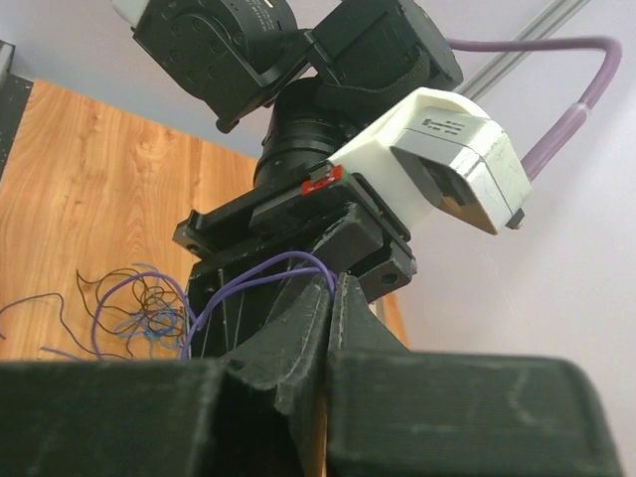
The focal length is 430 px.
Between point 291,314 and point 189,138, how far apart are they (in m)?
0.769

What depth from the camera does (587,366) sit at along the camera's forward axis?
1.933ft

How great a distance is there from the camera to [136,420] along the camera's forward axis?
0.105 feet

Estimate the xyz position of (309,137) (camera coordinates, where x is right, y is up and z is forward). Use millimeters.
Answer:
(-4, 53, 225)

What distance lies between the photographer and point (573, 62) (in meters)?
0.709

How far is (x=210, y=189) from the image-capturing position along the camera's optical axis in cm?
77.1

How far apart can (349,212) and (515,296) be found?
25.03 inches

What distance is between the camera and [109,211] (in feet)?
2.070

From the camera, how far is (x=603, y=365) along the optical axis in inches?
22.55

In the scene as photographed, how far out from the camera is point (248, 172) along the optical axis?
0.857m

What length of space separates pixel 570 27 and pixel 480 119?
0.791m

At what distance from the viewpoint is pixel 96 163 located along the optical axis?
662 mm

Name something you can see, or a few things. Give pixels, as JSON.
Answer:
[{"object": "purple cable", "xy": [272, 276]}]

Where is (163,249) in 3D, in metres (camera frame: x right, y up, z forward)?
(-0.227, -0.017, 0.648)

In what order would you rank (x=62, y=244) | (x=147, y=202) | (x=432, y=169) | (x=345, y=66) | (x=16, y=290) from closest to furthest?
(x=432, y=169)
(x=345, y=66)
(x=16, y=290)
(x=62, y=244)
(x=147, y=202)

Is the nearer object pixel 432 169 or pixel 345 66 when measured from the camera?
pixel 432 169

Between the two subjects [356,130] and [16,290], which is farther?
[16,290]

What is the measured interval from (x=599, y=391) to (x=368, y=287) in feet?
1.864
